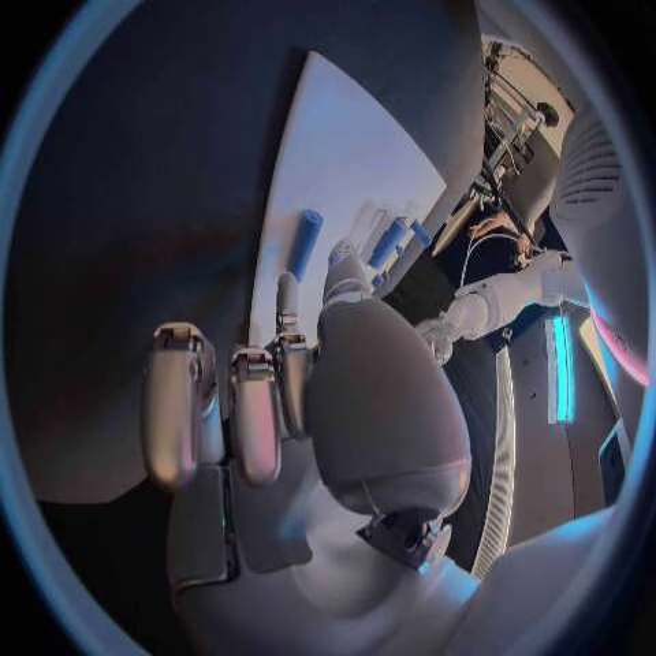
Of the spot at (242, 294) and the spot at (398, 222), the camera is farther from the spot at (398, 222).
The camera sees the spot at (271, 193) at a depth of 3.6 inches.
The scene depth at the spot at (243, 304) is 5.9 inches.
From the lens, the spot at (223, 324) is about 5.8 inches away.
